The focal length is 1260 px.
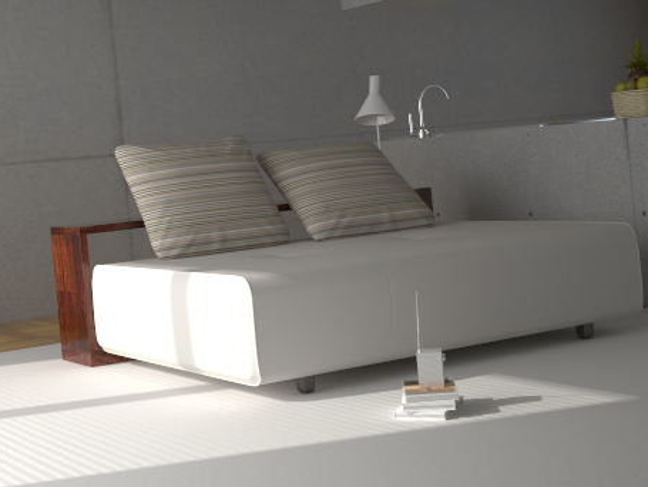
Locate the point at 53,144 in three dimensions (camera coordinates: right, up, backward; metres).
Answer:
(-1.91, 0.69, -8.73)

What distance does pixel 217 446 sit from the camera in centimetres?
444

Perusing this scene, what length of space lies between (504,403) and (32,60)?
5019 mm

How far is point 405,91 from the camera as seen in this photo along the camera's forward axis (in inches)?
411

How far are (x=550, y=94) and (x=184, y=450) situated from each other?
7.58 m

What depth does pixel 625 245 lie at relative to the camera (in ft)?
20.2

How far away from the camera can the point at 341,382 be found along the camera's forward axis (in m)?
5.48

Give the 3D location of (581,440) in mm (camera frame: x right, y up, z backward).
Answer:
(810, -623, -4202)

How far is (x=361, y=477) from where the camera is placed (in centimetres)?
392

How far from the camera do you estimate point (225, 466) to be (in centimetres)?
415

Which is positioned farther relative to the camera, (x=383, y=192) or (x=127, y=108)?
(x=127, y=108)

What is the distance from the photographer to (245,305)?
16.5 feet

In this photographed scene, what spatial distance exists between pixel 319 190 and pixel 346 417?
7.23 ft

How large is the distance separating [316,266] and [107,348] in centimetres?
151

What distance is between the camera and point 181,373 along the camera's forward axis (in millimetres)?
5981

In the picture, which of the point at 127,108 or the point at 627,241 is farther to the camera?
the point at 127,108

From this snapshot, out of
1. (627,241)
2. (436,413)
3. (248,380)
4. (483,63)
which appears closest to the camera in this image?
(436,413)

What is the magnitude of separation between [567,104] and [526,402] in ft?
22.8

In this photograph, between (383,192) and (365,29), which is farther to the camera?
(365,29)

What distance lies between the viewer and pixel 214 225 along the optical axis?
20.9 ft

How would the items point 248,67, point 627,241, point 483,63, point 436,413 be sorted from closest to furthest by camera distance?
1. point 436,413
2. point 627,241
3. point 248,67
4. point 483,63

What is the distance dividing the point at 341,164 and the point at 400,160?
1.76 metres

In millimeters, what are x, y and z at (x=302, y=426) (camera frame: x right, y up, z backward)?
(-83, -665, -4675)
